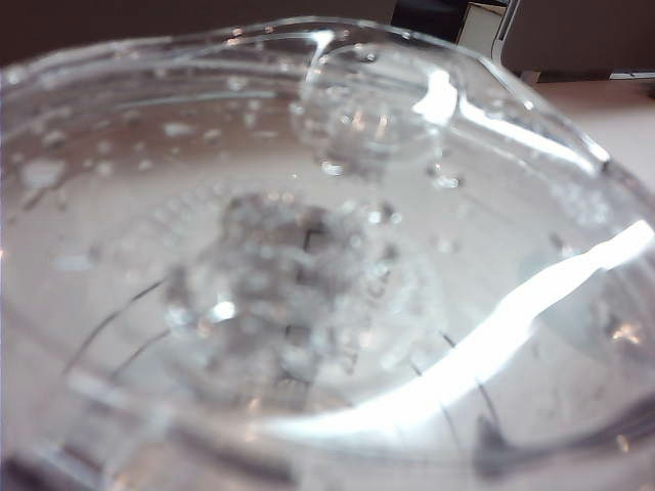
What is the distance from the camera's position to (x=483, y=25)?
2.067 feet

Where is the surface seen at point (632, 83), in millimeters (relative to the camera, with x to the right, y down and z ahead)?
(525, -289, 824)

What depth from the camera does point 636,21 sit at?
672mm

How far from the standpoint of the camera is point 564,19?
1.969 feet

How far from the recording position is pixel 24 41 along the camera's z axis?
28.6 cm

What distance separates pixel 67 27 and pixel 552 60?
1.953ft

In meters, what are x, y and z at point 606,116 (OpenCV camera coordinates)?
(0.352, -0.171, 0.609)

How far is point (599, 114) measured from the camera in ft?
2.005

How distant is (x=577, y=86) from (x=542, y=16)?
18.3 centimetres

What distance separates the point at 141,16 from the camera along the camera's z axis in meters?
0.316

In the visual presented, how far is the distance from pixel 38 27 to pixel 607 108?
662 mm

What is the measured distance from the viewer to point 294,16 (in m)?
0.379

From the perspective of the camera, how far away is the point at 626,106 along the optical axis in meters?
0.677

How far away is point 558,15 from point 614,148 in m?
0.207
